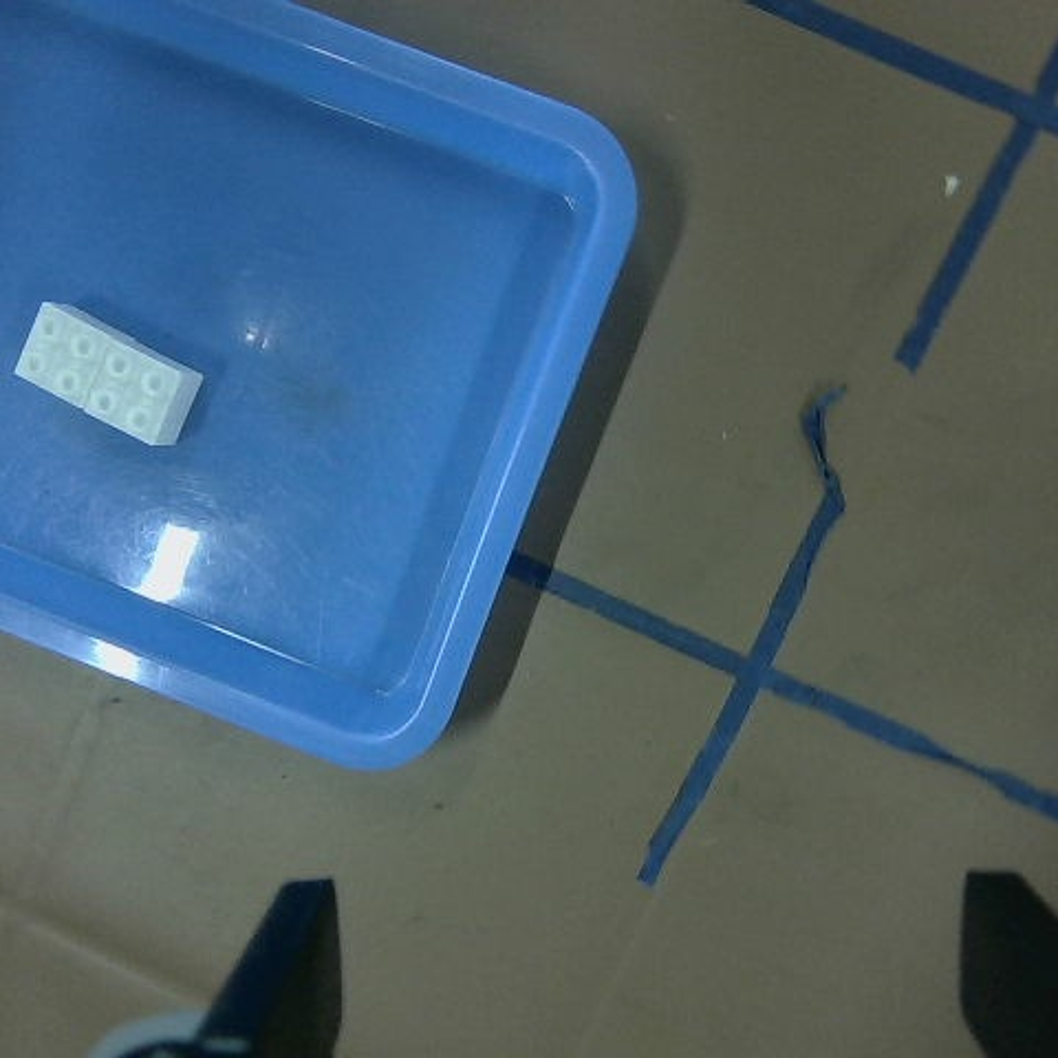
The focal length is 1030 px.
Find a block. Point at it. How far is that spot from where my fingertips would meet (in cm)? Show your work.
Where the fingertips would meet: at (644, 898), depth ≈ 16.0 cm
Block: at (76, 358), depth ≈ 40.6 cm
Forward = object depth − fingertip depth = 40.6 − 16.0 = 24.6 cm
Right of the fingertips ≈ -20.7 cm
Down from the fingertips ≈ -12.5 cm
Straight-line distance = √(forward² + right² + down²) = √(24.6² + (-20.7)² + (-12.5)²) = 34.5 cm
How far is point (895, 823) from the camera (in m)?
0.414
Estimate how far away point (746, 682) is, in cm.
41.3
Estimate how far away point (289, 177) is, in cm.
40.9
